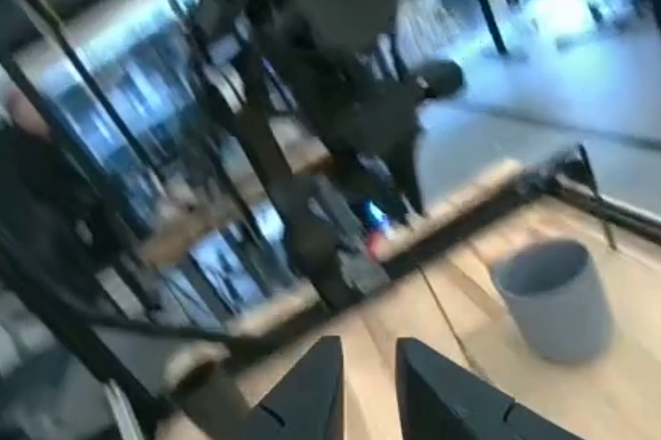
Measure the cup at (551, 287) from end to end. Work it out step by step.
Physical span ≈ 11.6 cm
Opposite edges: (531, 246), (588, 360)
Span in the image = √((588 − 531)² + (360 − 246)²) = 127 px
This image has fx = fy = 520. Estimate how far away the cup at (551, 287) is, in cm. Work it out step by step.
Distance = focal length × physical span ÷ span in the image = 520 × 11.6 ÷ 127 = 47.5 cm
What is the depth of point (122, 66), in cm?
320.1
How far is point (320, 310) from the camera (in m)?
0.861
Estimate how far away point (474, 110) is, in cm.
391.5
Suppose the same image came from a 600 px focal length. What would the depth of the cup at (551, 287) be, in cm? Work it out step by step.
Distance = focal length × physical span ÷ span in the image = 600 × 11.6 ÷ 127 = 54.8 cm
